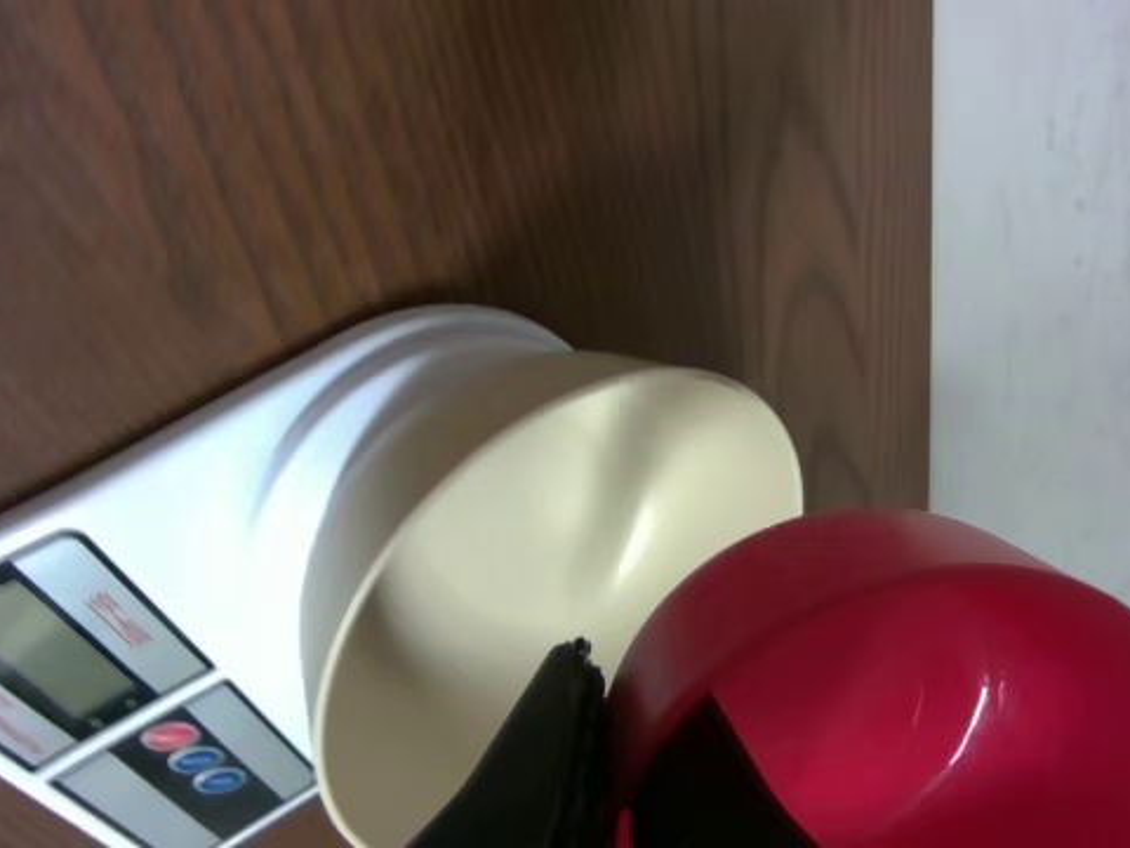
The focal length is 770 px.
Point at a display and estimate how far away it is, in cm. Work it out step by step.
Position in the image: (10, 620)
Endpoints: (22, 675), (63, 623)
Apparent span = √((63 - 22)² + (675 - 623)²) = 66 px
True span ≈ 1.8 cm
Distance from the camera = focal length × true span / apparent span = 770 × 1.8 / 66 = 21.0 cm
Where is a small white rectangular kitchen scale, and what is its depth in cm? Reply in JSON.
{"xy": [83, 637], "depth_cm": 21.4}
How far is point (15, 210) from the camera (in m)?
0.18
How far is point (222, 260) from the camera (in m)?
0.22
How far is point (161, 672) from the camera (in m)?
0.23
